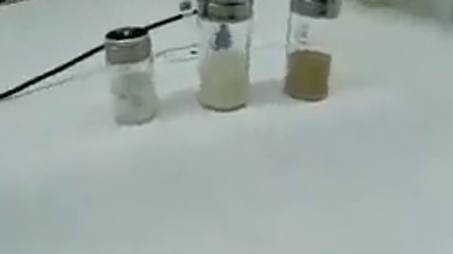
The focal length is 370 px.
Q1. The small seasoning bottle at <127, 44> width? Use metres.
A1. I'd put it at 0.042 m.

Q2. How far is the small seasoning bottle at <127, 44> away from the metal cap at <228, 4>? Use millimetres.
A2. Best guess: 99 mm.

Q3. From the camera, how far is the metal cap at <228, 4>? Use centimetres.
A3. 32.4 cm.

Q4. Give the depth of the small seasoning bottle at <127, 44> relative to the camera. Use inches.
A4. Around 12.6 in.

